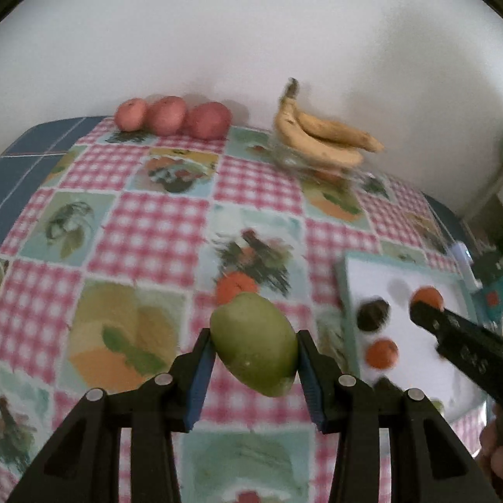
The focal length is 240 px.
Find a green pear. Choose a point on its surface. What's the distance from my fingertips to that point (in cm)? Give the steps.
Where the fingertips would meet: at (251, 333), depth ≈ 13.1 cm
Green pear: at (253, 350), depth ≈ 9.7 cm
Forward = object depth - fingertip depth = 9.7 - 13.1 = -3.4 cm
Right of the fingertips ≈ 0.1 cm
Down from the fingertips ≈ -0.1 cm
Straight-line distance = sqrt(forward^2 + right^2 + down^2) = sqrt((-3.4)^2 + 0.1^2 + (-0.1)^2) = 3.4 cm
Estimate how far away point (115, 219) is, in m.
0.251
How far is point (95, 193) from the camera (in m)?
0.263
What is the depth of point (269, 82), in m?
0.358
